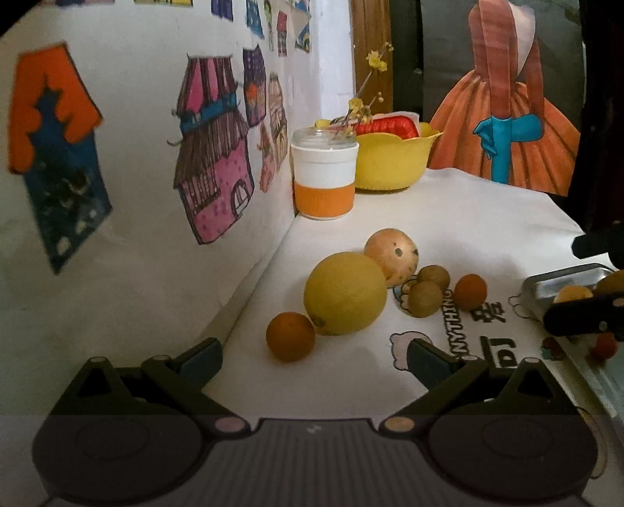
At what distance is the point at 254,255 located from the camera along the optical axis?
0.721ft

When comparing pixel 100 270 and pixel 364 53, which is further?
pixel 364 53

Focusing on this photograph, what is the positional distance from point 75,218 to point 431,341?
0.225m

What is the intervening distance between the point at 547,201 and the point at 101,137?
67.6 cm

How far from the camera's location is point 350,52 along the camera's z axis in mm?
460

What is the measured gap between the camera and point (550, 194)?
0.731 m

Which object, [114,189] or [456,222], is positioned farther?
[456,222]

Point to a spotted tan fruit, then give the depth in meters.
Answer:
[392, 256], 0.231 meters

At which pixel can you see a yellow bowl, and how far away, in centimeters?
(392,160), 37.9 centimeters

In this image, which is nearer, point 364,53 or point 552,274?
point 552,274

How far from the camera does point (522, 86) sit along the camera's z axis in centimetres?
55.7

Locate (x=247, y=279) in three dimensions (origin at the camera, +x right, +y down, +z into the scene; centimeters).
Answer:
(-5.5, 0.8, 23.5)

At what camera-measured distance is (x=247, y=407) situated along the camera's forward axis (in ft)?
0.524

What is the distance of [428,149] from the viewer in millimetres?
395

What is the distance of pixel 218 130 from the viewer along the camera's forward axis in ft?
0.508

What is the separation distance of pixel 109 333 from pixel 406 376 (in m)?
0.172

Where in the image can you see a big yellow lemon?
(345,298)

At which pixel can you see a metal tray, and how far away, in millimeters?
(562, 279), 225 millimeters

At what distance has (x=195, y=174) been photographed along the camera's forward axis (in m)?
0.145

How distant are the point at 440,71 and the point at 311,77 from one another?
0.458 metres

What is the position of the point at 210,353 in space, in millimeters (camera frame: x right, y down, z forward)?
(-47, 38, 121)

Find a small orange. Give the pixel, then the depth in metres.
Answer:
(289, 341), 0.181 metres
